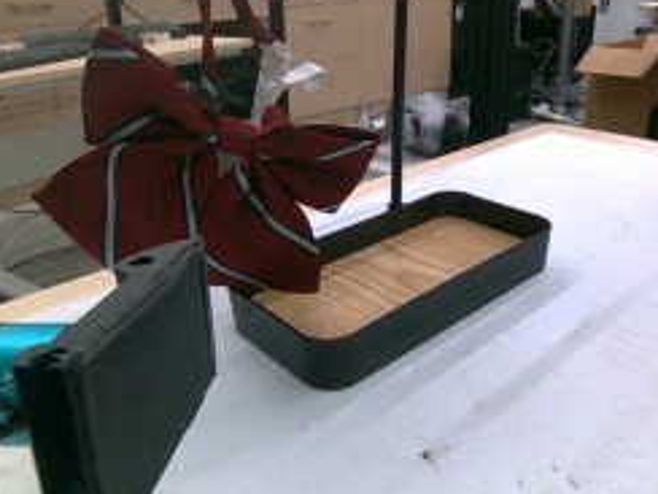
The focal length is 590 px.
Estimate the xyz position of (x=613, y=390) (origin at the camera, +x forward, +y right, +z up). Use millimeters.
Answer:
(270, 137, -69)

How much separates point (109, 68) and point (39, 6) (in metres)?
2.290

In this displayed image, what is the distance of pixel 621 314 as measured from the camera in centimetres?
32.7

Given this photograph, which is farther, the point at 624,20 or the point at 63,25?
the point at 624,20

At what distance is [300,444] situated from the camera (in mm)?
258

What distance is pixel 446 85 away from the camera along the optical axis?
3506 millimetres

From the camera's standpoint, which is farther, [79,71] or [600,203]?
[79,71]

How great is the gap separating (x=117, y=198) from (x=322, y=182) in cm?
9.3

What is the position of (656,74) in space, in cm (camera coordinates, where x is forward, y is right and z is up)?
(204.8, 121.7, 64.3)

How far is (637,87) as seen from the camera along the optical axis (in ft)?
6.755

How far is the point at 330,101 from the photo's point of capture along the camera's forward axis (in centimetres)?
311.0

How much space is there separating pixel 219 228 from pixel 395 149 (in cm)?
15.5

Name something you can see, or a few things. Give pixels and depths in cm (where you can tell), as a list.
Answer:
- rack [400,68]: 37.2 cm
- mat [573,457]: 23.6 cm
- striped red bow tie [203,190]

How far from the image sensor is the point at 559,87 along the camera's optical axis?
3.166m

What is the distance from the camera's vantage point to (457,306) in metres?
0.325

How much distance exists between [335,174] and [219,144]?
5.5 centimetres

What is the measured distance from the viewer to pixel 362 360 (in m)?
0.286

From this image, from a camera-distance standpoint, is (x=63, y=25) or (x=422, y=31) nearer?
(x=63, y=25)
